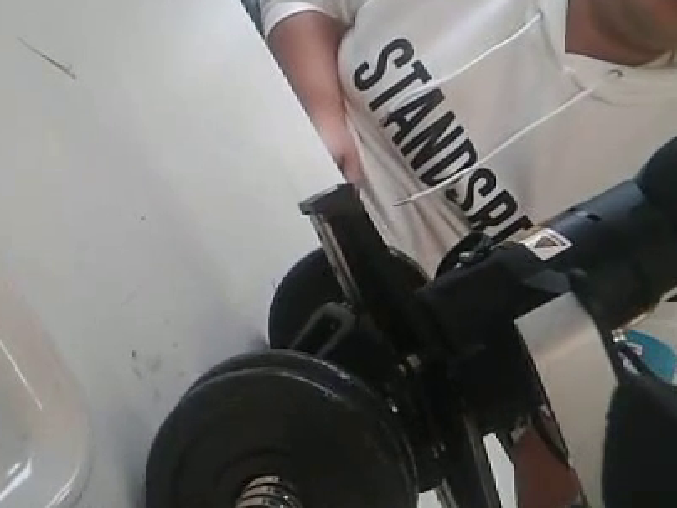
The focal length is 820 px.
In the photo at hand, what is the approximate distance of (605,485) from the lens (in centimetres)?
12.6

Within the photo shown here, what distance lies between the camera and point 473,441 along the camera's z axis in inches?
11.63

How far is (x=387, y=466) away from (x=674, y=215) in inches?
6.78

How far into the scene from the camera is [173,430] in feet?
0.86

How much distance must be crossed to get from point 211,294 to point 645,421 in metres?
0.31

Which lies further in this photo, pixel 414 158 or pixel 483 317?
pixel 414 158

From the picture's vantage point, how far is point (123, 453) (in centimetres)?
30.4

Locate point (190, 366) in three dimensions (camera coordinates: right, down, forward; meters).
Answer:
(-0.066, 0.050, 0.364)

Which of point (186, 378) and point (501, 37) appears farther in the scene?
point (501, 37)

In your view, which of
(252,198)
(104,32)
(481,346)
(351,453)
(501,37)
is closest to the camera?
(351,453)

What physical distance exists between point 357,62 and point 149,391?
623 mm

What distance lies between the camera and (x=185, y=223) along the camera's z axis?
0.41 m

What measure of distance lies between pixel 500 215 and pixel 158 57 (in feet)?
1.54

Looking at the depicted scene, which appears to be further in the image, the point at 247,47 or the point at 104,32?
the point at 247,47

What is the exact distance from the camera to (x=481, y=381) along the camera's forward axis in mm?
292

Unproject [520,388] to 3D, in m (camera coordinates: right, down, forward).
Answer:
(0.062, 0.045, 0.290)

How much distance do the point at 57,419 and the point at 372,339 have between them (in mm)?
113

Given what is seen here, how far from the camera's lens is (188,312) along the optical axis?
0.38m

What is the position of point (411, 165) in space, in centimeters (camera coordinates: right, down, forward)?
(7.6, -9.3, 86.7)

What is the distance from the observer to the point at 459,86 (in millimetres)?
832

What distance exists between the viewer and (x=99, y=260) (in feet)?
1.11

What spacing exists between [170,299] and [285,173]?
0.21m

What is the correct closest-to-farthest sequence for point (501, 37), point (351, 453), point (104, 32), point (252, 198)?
point (351, 453) < point (104, 32) < point (252, 198) < point (501, 37)
